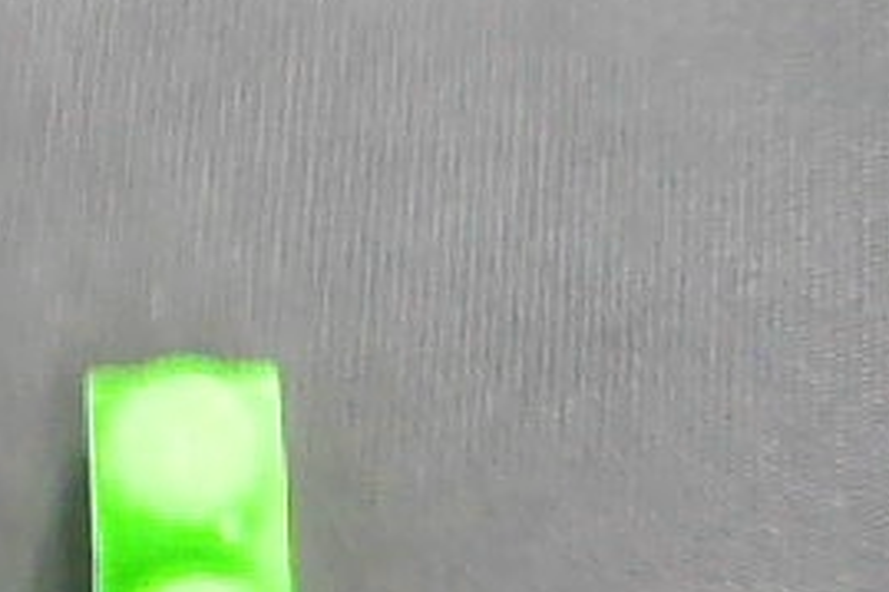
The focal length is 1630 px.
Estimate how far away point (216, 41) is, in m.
0.31
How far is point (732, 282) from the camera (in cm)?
31.4
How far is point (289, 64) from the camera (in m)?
0.31
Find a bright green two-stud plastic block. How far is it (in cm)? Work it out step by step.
Position in the image: (193, 567)
Endpoints: (94, 571), (296, 562)
Apparent span = sqrt((296 - 94)^2 + (571 - 562)^2) = 202 px
Actual span ≈ 3.2 cm
Distance = focal length * actual span / apparent span = 1630 * 3.2 / 202 = 25.8 cm
